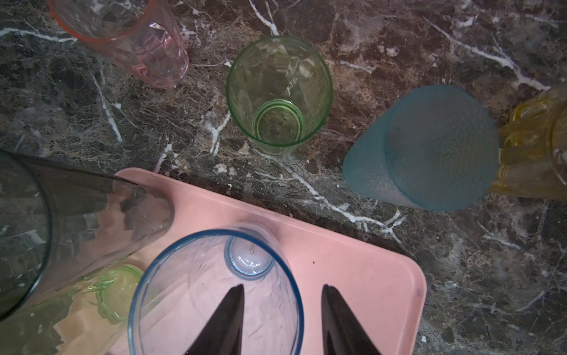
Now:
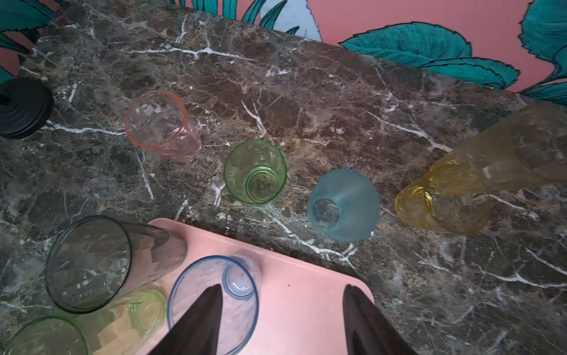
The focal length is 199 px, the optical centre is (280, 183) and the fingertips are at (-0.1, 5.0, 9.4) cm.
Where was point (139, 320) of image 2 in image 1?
[113, 306]
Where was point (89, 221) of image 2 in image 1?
out of view
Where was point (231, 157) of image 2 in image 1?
[236, 74]
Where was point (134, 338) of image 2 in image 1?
[107, 330]
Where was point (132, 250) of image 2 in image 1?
[52, 212]
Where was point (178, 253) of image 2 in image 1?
[160, 218]
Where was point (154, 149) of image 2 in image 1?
[106, 46]
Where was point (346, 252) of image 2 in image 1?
[391, 221]
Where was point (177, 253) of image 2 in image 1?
[159, 218]
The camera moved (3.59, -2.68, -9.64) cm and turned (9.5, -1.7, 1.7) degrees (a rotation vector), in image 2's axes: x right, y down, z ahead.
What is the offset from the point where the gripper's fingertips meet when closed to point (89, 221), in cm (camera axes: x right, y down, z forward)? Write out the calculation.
In image 1: out of view, so can't triangulate
Estimated depth ≈ 20.1 cm
Right of the camera ≈ -19.3 cm
Down from the camera ≈ 3.6 cm
Offset = (right, down, depth) - fingertips = (-19.3, 3.6, 20.1) - (-0.1, 5.0, 9.4) = (-19.2, -1.4, 10.7) cm
Would the fingertips close on that exact spot? no
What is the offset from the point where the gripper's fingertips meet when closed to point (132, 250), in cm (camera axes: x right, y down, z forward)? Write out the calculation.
In image 1: (52, 212)
Lens distortion: small
Without the rotation = (52, 212) rotated by (-9.5, 1.7, -1.7) degrees = (58, 252)
Shift in x = 58 - 132 = -74 px
Pixels from centre = 58 - 280 = -222 px
Depth = (focal length × move right - pixels from centre × move ahead) / shift = (199 × 3.59 - (-222) × (-9.64)) / (-74) = (714.41 - 2140.08) / (-74) = -1425.67 / (-74) = 19.3 cm
Right of the camera ≈ -14.4 cm
Down from the camera ≈ 6.0 cm
Offset = (right, down, depth) - fingertips = (-14.4, 6.0, 19.3) - (-0.1, 5.0, 9.4) = (-14.3, 1.0, 9.9) cm
Would the fingertips close on that exact spot? no
